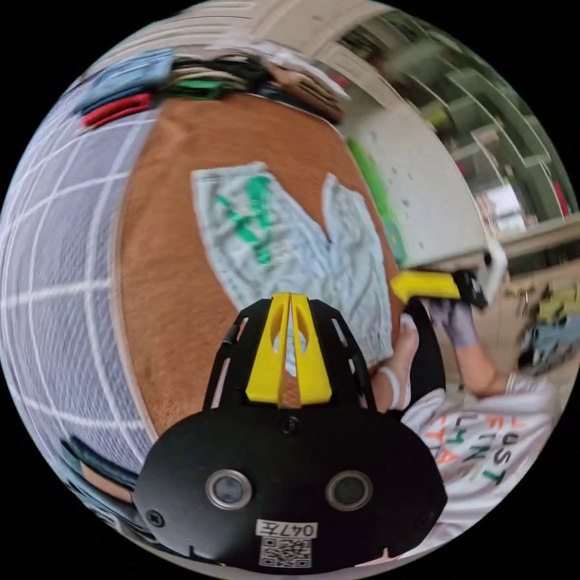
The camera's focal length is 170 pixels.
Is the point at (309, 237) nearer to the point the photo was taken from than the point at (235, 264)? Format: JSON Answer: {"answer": false}
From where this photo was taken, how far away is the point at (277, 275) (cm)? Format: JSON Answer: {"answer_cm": 34.4}
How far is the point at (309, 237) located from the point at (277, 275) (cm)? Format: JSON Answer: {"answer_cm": 13.1}
